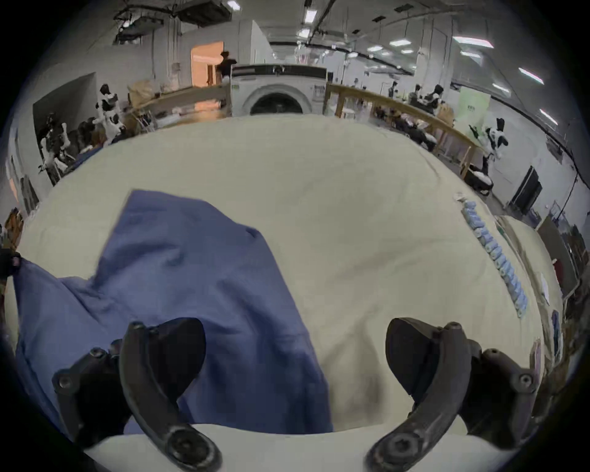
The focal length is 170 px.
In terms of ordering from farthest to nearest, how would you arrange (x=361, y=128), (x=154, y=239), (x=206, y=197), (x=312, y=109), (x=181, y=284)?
(x=312, y=109)
(x=361, y=128)
(x=206, y=197)
(x=154, y=239)
(x=181, y=284)

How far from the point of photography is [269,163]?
269mm

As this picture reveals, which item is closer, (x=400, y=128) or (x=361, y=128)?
(x=361, y=128)

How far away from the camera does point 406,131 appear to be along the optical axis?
2.929 metres

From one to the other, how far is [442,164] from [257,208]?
0.645 m

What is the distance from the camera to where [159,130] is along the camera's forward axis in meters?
0.531

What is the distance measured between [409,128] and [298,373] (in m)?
4.431

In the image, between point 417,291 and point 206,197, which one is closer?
point 417,291

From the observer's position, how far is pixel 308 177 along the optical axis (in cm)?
24.6

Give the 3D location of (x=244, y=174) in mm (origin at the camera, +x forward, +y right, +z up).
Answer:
(242, -76, 92)

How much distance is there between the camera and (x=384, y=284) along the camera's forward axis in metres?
0.140

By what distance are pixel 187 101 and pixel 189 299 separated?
1.454 meters

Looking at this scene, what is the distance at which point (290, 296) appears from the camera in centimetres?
12.6

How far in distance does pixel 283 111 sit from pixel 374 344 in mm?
1215

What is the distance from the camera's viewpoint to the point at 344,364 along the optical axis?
3.78 inches

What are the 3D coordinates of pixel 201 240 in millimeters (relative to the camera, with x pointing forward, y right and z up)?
(152, -90, -4)

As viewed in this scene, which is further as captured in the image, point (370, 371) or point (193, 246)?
point (193, 246)

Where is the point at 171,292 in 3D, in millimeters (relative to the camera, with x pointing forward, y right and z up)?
(117, -103, -47)

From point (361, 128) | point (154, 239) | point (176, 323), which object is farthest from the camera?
point (361, 128)

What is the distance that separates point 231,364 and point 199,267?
84 millimetres

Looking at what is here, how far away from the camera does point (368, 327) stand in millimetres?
114

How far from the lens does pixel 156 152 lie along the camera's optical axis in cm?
32.5

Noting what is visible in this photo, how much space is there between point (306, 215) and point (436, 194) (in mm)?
291
